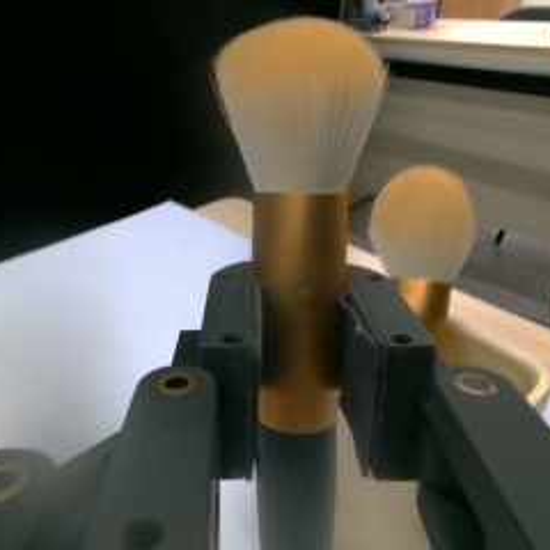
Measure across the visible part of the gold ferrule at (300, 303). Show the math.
True size ~ 4.3 cm
Edge pixels: (300, 193), (300, 431)
Size in pixels = 431 - 193 = 238 px
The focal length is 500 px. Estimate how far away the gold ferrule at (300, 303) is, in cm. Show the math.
Distance = focal length * true size / size in pixels = 500 * 4.3 / 238 = 9.0 cm
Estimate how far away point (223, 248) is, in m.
0.530
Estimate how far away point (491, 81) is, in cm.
96.2
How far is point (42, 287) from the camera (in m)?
0.480
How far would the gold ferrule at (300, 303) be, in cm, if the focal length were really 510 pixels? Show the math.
Distance = focal length * true size / size in pixels = 510 * 4.3 / 238 = 9.2 cm
